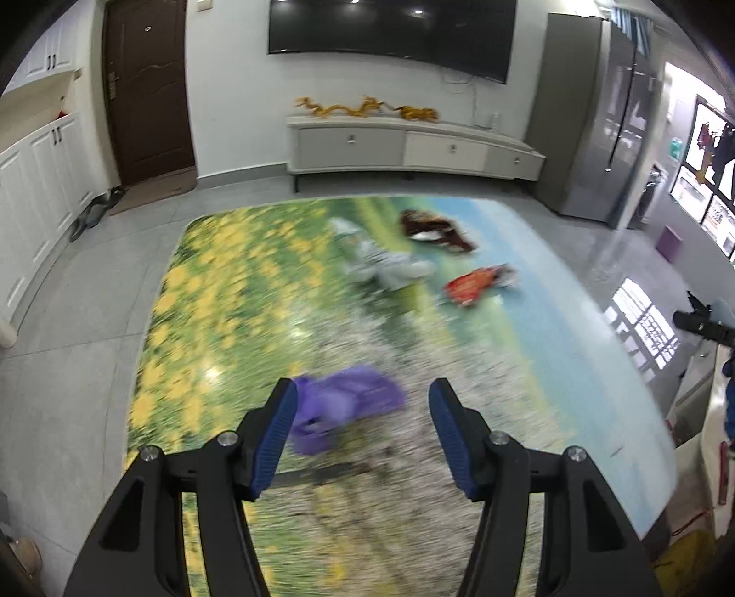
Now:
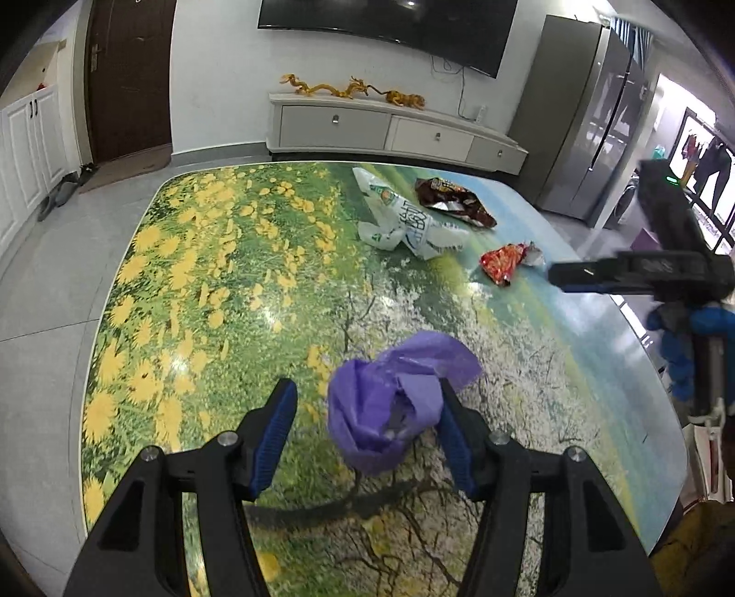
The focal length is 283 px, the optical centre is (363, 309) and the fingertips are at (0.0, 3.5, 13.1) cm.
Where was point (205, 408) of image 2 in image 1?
[217, 404]
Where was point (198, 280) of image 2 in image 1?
[216, 312]
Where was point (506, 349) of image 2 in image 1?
[459, 365]
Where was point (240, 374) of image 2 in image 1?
[243, 381]
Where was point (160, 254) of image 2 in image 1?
[188, 290]
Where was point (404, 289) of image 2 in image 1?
[375, 314]
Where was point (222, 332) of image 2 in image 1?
[233, 351]
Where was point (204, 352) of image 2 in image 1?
[219, 365]
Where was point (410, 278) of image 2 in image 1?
[382, 306]
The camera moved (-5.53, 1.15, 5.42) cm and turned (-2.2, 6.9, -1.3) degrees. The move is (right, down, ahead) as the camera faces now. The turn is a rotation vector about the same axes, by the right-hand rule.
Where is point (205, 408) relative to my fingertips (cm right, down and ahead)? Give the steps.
In image 1: (217, 404)
Lens distortion: too large to triangulate
Depth by eye ≈ 13.2 cm
Right of the camera ≈ -8.8 cm
Down from the camera ≈ 5.5 cm
From the fingertips = (right, down, depth) − fingertips = (-8.8, 5.5, 13.2) − (0.0, 3.5, 13.1) = (-8.8, 2.0, 0.1) cm
Between the fingers? no
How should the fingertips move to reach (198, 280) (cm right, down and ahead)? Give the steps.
In image 1: (216, 312)
Lens distortion: large, but it mostly cancels out here
Corrected for the turn = (216, 312) rotated by (2.2, -6.9, 1.3) degrees = (170, 297)
Parallax in x = 170 − 198 = -28 px
Pixels from centre = 170 − 363 = -193 px
Depth = (focal length × move right − pixels from centre × move ahead) / parallax = (283 × (-5.53) − (-193) × 5.42) / (-28) = (-1564.99 − (-1046.06)) / (-28) = -518.93 / (-28) = 18.5 cm
Right of the camera ≈ -12.4 cm
Down from the camera ≈ -2.1 cm
From the fingertips = (right, down, depth) − fingertips = (-12.4, -2.1, 18.5) − (0.0, 3.5, 13.1) = (-12.4, -5.6, 5.4) cm
Between the fingers? no
